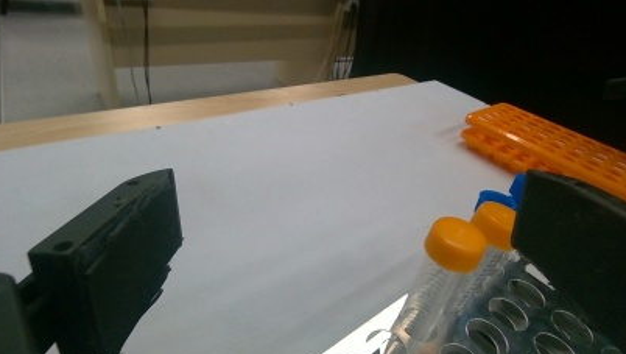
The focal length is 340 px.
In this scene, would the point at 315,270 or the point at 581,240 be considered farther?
the point at 315,270

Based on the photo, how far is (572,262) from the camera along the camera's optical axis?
7.4 centimetres

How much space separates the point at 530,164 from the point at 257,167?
13.65 inches

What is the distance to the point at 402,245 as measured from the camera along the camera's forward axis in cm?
31.2

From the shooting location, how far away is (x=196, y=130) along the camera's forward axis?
0.416 meters

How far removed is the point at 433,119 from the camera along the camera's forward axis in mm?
567

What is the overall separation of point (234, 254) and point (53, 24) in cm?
357.8

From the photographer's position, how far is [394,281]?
275 millimetres

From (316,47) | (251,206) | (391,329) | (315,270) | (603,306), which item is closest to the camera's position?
(603,306)

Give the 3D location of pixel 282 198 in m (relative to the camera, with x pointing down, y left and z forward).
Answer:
(0.022, 0.030, 0.337)

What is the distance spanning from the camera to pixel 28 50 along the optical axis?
7.369 ft

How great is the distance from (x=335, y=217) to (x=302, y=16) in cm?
169.2

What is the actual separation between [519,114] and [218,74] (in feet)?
7.116

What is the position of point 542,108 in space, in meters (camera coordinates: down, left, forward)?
(-0.224, -0.750, 1.101)

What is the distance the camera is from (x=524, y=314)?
17.6 cm

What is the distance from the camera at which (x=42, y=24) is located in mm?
2762

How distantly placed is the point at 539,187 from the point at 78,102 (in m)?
2.176

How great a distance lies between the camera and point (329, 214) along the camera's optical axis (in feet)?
1.081

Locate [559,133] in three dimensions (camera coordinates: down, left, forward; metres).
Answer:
(-0.062, -0.349, 0.478)

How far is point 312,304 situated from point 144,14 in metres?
1.495

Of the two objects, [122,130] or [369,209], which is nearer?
[369,209]

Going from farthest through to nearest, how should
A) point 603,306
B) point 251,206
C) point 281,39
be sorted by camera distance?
point 281,39 > point 251,206 > point 603,306

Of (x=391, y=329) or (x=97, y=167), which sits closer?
(x=391, y=329)
